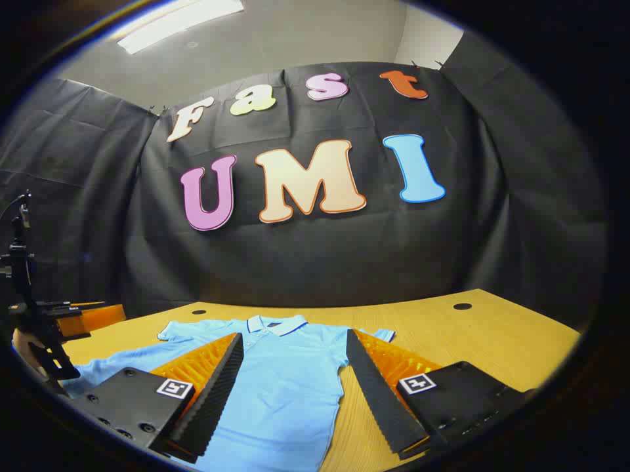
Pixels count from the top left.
The camera is separated from pixel 228,113 by 0.776 m.
The range from the camera to pixel 210,314 is 0.591 m.
In this image, the depth of pixel 149,134 is roughly 0.790 m.
The distance between the lens and pixel 326,149 is 0.702 m.
